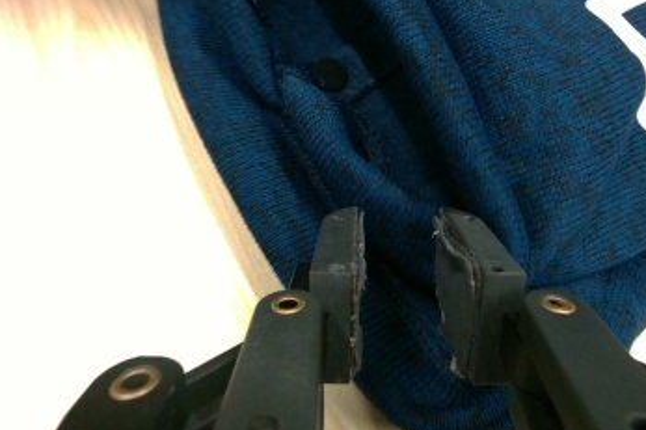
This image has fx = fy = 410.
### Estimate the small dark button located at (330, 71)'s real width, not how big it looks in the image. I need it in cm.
1 cm

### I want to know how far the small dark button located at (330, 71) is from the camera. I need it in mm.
135 mm

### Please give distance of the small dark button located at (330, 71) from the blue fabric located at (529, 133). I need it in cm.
7 cm

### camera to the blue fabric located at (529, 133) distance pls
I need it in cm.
11 cm

